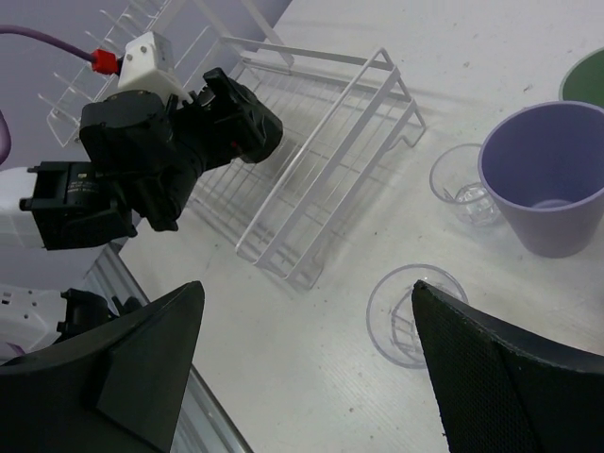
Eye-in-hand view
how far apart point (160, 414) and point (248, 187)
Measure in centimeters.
52.9
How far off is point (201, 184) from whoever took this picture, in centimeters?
69.1
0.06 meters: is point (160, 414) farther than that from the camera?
Yes
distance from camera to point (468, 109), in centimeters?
44.3
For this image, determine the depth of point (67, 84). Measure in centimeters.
62.4
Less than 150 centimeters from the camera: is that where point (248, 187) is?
Yes
